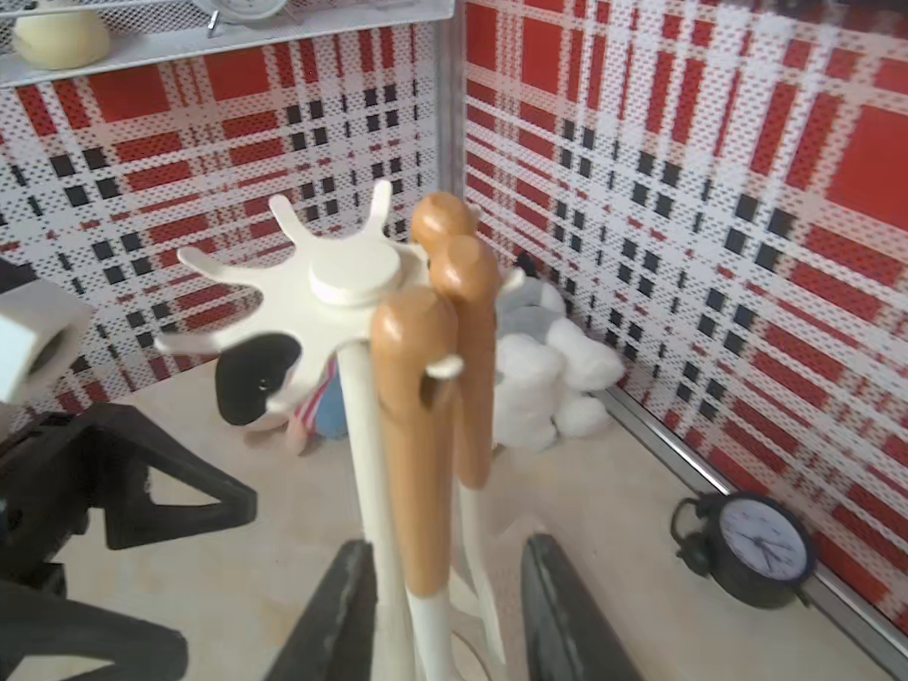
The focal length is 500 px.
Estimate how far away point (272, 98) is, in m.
0.63
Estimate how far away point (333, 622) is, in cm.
7.2
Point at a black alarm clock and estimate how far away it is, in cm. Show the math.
Location: (753, 550)
Opposite edges: (717, 582), (770, 499)
Apparent span = sqrt((770 - 717)^2 + (582 - 499)^2) = 98 px
True span: about 9.2 cm
Distance = focal length * true span / apparent span = 500 * 9.2 / 98 = 46.9 cm
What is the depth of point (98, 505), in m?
0.24
